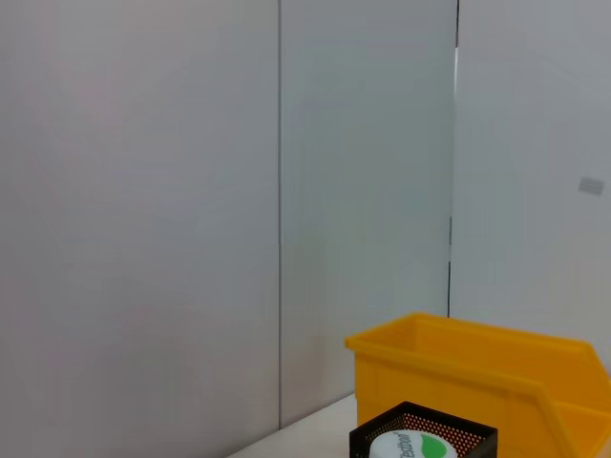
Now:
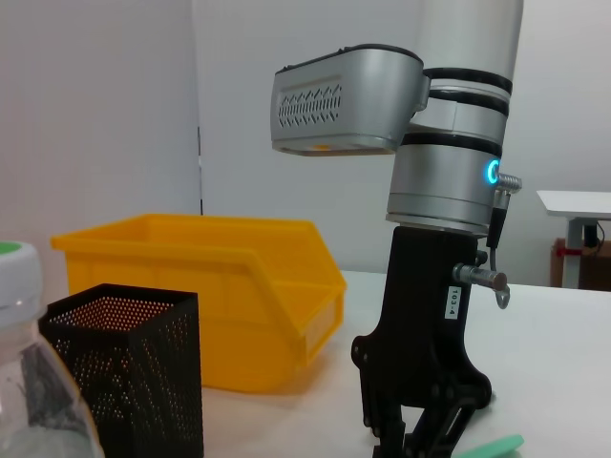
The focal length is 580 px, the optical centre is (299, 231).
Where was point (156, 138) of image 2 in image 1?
[414, 232]
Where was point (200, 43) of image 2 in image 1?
[457, 140]
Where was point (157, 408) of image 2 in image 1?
out of view
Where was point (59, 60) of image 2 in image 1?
[348, 175]
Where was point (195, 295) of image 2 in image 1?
[496, 430]
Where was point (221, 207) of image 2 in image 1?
[467, 295]
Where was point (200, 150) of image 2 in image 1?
[449, 239]
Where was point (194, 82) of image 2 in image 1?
[449, 176]
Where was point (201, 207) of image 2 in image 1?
[447, 293]
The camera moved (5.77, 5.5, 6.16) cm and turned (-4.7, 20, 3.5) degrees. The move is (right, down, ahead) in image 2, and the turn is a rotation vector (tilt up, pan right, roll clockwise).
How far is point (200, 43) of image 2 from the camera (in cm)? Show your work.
Match in image 1: (457, 140)
Lens distortion: small
With the camera's turn undone = (457, 140) rotated by (4.7, -20, -3.5) degrees = (244, 90)
Shift in y = 90 − 43 = 47 px
Pixels from centre = 90 − 231 = -141 px
Depth = (focal length × move down − pixels from centre × move ahead) / shift = (580 × 5.5 − (-141) × 6.16) / 47 = (3190 − (-868.56)) / 47 = 4058.56 / 47 = 86.4 cm
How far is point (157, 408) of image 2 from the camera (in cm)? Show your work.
Match in image 1: out of view, so can't triangulate
Depth by eye ≈ 32.0 cm
